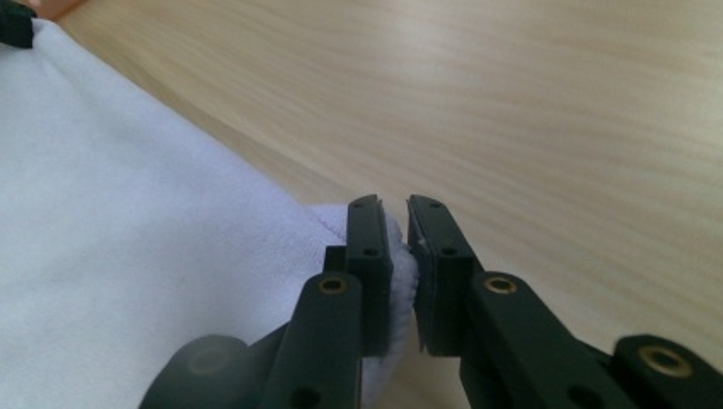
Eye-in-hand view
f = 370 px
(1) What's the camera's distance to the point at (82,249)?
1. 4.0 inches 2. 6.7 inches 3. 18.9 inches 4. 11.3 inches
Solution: 2.
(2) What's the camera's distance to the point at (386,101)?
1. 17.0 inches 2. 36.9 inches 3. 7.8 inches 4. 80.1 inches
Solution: 3.
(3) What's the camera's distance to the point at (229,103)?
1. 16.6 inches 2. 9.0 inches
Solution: 2.
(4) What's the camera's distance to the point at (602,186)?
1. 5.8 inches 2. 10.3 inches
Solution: 1.
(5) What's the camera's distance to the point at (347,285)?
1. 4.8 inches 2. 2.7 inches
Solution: 2.
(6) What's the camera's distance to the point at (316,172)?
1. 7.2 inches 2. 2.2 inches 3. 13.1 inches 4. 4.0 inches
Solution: 1.
